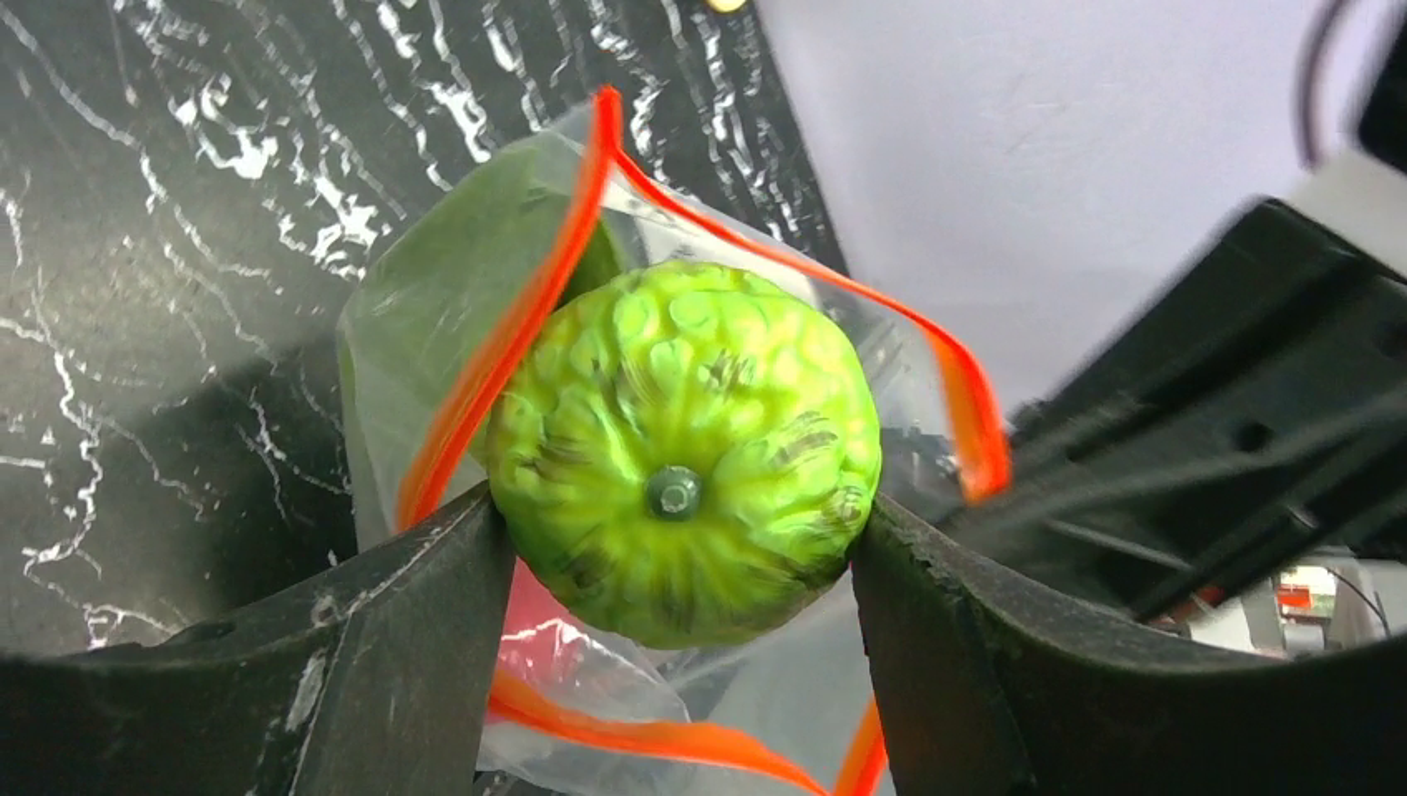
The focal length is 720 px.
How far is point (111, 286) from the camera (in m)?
0.286
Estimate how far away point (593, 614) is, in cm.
12.3
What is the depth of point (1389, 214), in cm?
16.2
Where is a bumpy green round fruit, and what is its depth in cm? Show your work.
Pixel: (681, 451)
Edges: (591, 622), (783, 293)
Size in pixels = √((783 − 591)² + (622 − 293)²) = 381 px
Real size ≈ 6.5 cm
Depth = focal length × real size / size in pixels = 720 × 6.5 / 381 = 12.3 cm
